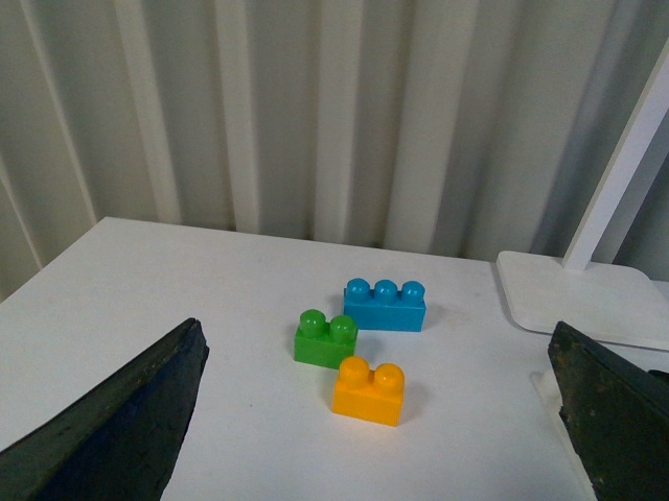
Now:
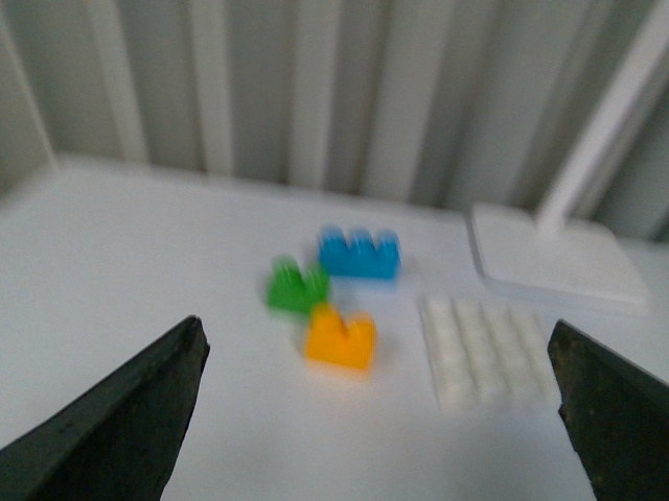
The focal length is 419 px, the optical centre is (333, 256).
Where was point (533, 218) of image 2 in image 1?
[561, 264]
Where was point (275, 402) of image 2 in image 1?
[305, 458]
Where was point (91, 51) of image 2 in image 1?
[131, 122]
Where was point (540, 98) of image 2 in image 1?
[558, 147]
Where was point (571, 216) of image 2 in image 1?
[599, 261]
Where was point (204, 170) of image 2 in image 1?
[232, 227]
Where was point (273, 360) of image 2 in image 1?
[302, 414]
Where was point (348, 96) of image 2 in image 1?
[369, 152]
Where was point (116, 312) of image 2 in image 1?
hidden
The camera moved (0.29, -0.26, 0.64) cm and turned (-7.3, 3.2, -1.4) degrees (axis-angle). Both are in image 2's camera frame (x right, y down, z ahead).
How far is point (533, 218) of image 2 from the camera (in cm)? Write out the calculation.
Match in image 1: (561, 264)
Lens distortion: small
Without the rotation = (561, 264) rotated by (7.3, -3.2, 1.4) degrees = (533, 216)
Parallax in y = 216 − 218 = -2 px, too small to triangulate
Depth ≈ 63.0 cm
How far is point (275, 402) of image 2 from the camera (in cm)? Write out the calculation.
Match in image 1: (305, 458)
Lens distortion: small
Without the rotation = (305, 458) rotated by (7.3, -3.2, 1.4) degrees = (279, 396)
Parallax in y = 396 − 402 = -6 px, too small to triangulate
Depth ≈ 36.9 cm
